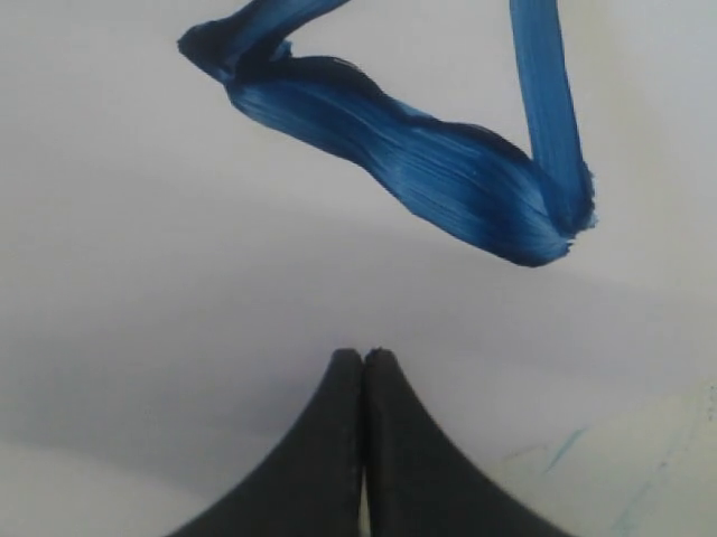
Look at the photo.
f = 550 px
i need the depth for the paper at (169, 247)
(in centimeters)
roughly 13.6 centimeters
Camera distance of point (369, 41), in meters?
roughly 0.149 meters
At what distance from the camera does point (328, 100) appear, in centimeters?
roughly 14.5 centimeters
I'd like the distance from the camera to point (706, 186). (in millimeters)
roughly 149 millimeters
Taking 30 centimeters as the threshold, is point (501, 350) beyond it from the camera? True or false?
false
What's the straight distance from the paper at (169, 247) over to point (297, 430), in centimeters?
roughly 7.0 centimeters
